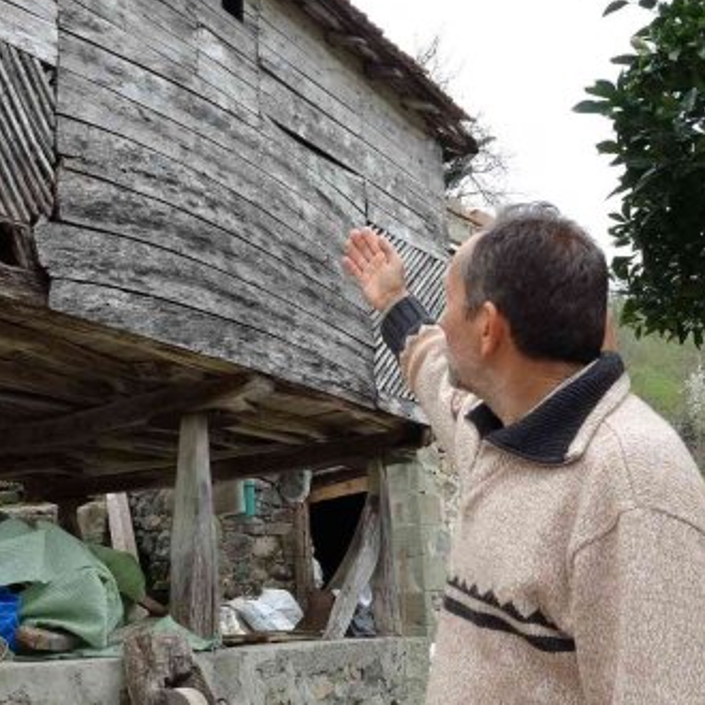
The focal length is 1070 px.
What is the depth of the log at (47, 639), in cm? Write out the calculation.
Edges: (16, 636), (79, 646)
True size ≈ 30.2 cm
Size in pixels = √((79 − 16)² + (646 − 636)²) = 64 px
Depth = focal length × true size / size in pixels = 1070 × 30.2 / 64 = 504.9 cm
